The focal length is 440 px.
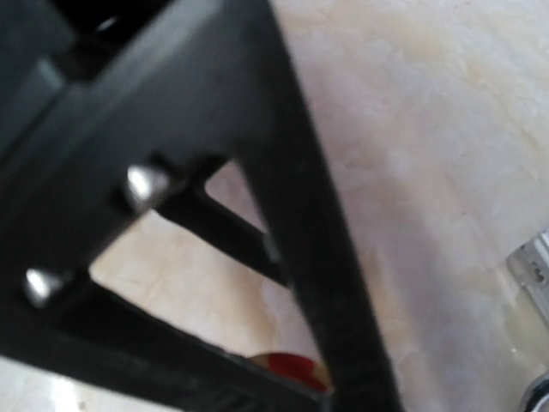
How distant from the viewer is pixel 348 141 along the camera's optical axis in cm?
21.6

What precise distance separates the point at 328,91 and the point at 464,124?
0.252 feet

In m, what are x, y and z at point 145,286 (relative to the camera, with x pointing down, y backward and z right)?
(0.033, -0.177, -0.052)

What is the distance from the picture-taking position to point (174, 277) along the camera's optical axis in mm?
180

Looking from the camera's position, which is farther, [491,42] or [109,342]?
[491,42]

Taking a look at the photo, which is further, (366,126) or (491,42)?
(491,42)

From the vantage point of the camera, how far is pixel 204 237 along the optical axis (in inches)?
5.65

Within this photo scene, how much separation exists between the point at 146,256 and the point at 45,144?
144 millimetres

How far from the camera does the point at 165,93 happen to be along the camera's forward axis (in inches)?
1.77

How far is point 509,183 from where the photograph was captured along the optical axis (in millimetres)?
208

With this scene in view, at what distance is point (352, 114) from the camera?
224 mm

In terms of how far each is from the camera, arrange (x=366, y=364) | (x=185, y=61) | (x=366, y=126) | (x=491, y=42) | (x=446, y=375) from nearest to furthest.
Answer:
(x=185, y=61), (x=366, y=364), (x=446, y=375), (x=366, y=126), (x=491, y=42)

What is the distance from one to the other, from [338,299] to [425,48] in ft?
0.773

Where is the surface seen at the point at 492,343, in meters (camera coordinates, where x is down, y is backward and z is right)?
(0.059, -0.170, 0.095)

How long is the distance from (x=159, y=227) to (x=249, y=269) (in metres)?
0.044

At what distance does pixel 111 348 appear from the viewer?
6.0 centimetres

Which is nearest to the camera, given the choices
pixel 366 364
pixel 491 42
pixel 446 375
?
pixel 366 364

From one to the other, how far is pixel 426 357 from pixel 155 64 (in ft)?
0.539

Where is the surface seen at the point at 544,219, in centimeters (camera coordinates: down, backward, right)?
(0.7, -19.9, 13.8)

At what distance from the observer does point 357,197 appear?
20.1 centimetres

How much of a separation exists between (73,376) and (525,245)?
180 millimetres

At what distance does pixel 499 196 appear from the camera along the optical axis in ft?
0.670
